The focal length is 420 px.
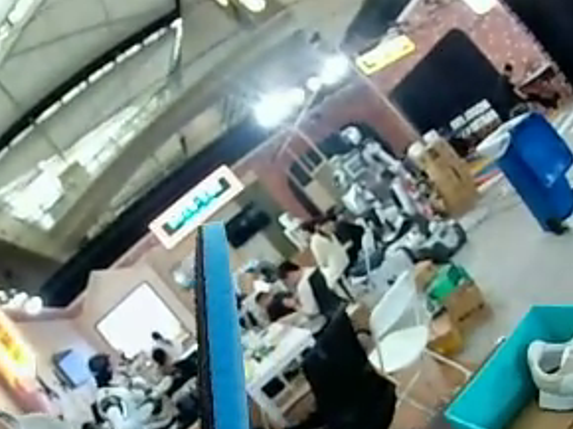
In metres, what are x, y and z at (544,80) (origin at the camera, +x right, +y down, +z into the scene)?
(4.304, -2.555, 5.834)

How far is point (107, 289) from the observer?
699.9 cm

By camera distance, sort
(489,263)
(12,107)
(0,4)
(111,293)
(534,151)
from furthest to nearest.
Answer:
(111,293) > (12,107) > (0,4) > (489,263) > (534,151)

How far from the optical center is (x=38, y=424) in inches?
34.03

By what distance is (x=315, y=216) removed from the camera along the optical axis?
7191mm

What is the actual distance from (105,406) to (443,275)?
264.5 centimetres

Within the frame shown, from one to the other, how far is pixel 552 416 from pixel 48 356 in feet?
21.214

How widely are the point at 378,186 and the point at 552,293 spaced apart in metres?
2.791

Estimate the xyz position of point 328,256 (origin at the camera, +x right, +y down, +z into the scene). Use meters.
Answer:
(0.520, 0.498, 5.079)

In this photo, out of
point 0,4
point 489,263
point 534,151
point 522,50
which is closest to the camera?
point 534,151

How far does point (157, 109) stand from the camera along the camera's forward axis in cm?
709.9

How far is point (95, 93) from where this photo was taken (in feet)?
19.961

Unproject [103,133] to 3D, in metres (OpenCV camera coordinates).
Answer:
(-3.095, -1.560, 6.736)

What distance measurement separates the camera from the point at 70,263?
23.661ft

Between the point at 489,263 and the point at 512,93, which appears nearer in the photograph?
the point at 489,263

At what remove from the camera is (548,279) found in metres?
2.329

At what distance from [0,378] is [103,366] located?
2.299 m

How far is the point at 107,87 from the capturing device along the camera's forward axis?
6.210 metres

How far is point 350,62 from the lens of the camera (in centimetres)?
664.9

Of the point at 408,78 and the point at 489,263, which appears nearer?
the point at 489,263

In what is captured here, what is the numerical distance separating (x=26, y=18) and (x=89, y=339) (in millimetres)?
5549

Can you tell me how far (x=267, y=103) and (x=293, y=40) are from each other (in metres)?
1.234
